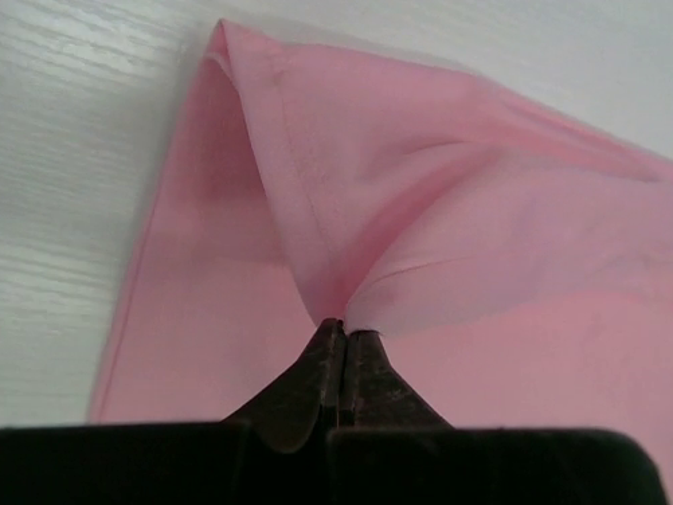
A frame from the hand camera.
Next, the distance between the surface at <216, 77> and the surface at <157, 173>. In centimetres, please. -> 4.0
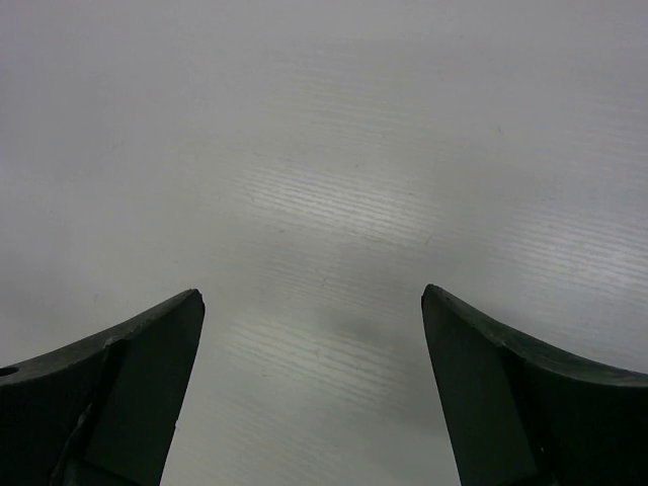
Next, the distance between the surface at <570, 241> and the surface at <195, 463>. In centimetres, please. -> 24.9
